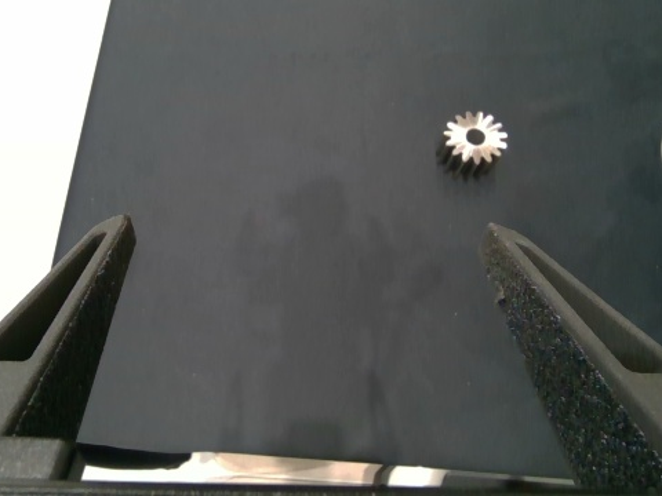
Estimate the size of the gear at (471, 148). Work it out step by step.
Physical size ≈ 5.3 cm
Endpoints: (462, 174), (484, 114)
Size in pixels = √((484 - 462)² + (174 - 114)²) = 64 px
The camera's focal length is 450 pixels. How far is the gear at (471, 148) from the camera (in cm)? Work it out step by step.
Depth = focal length × physical size / size in pixels = 450 × 5.3 / 64 = 37.3 cm
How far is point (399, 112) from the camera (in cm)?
42.6
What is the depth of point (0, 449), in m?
0.06
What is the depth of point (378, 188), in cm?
40.3
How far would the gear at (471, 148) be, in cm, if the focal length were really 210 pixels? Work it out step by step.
Depth = focal length × physical size / size in pixels = 210 × 5.3 / 64 = 17.4 cm
